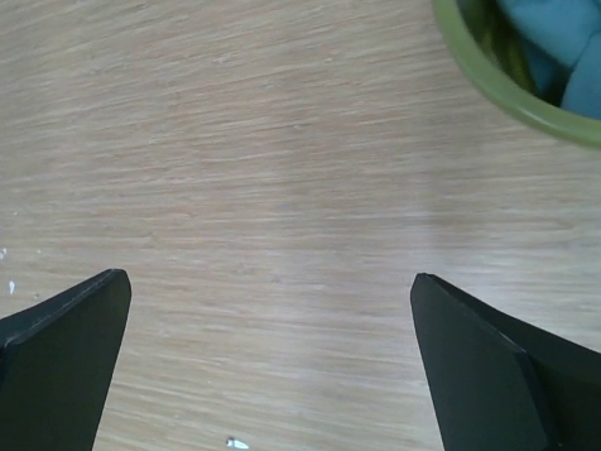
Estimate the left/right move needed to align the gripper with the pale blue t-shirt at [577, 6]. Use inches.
right 6.0
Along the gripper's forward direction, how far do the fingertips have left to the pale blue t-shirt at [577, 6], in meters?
0.156
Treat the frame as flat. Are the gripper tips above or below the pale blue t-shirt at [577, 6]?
below
